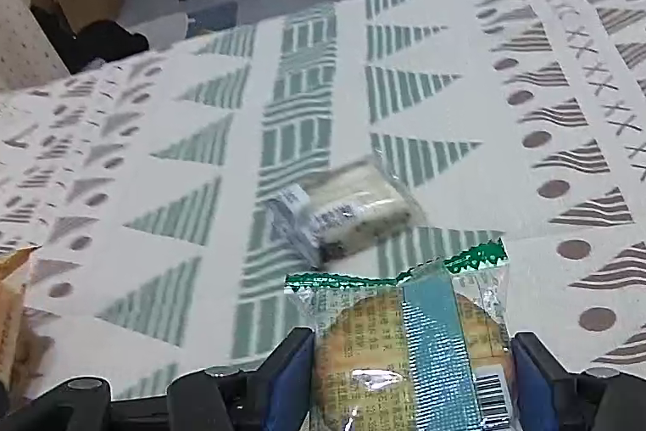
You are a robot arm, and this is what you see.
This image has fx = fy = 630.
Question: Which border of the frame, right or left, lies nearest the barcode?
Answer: Right

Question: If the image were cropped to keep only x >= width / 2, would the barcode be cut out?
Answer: No

